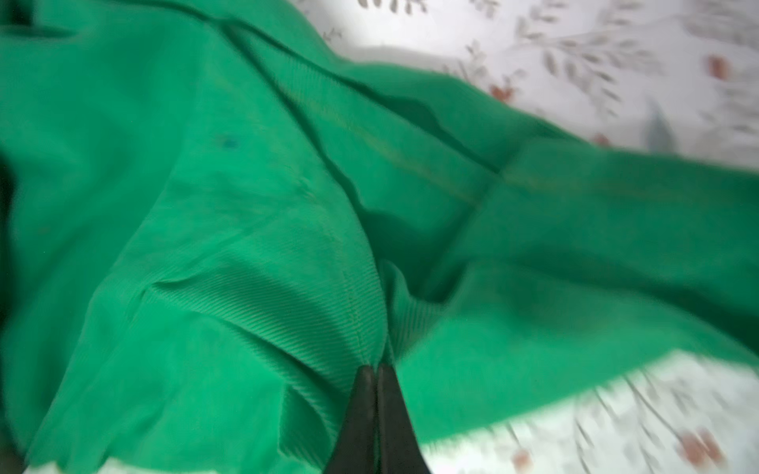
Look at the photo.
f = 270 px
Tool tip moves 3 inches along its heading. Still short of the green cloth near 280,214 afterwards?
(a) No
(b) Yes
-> a
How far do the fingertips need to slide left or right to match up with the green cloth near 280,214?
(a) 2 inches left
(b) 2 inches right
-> a
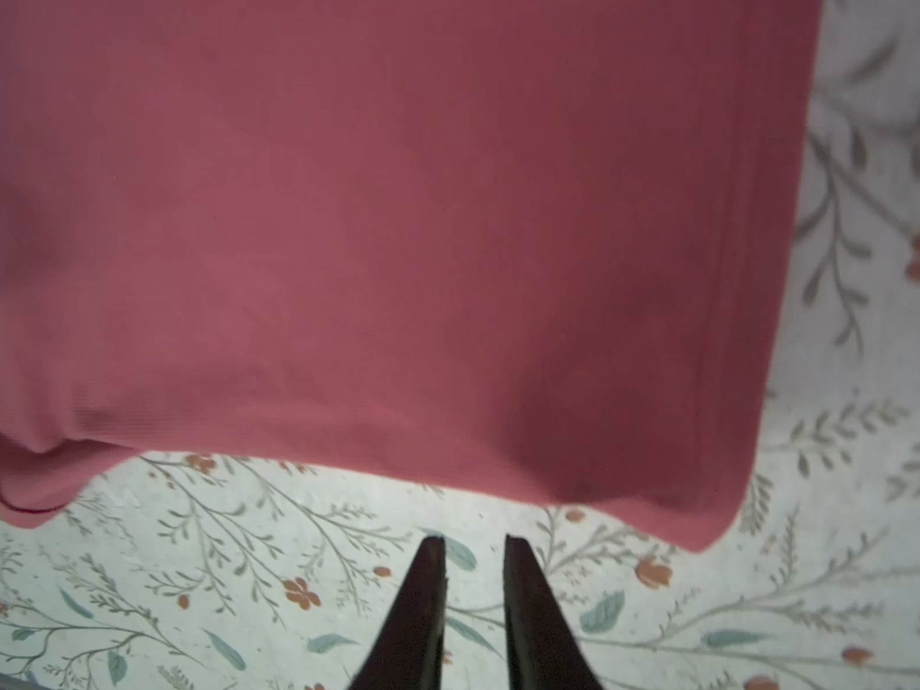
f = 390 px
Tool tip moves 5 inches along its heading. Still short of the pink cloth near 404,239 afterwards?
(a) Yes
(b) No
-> b
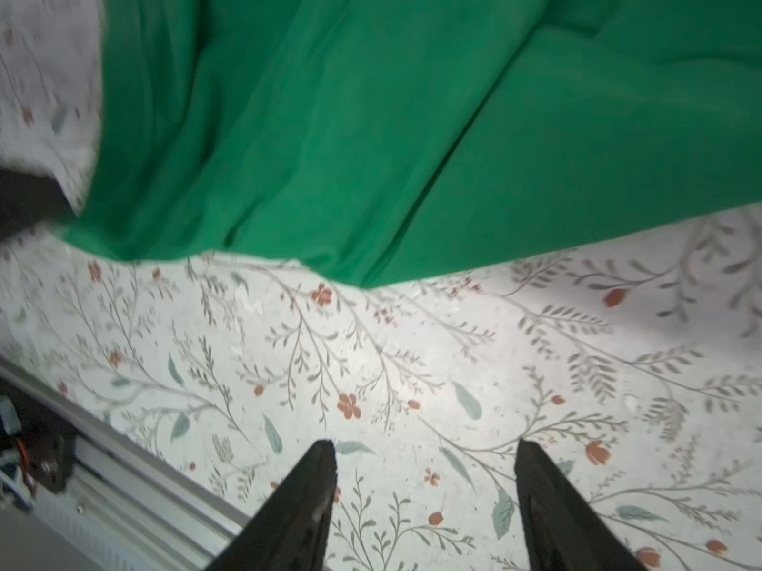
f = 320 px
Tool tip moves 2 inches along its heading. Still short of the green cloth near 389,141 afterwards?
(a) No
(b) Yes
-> b
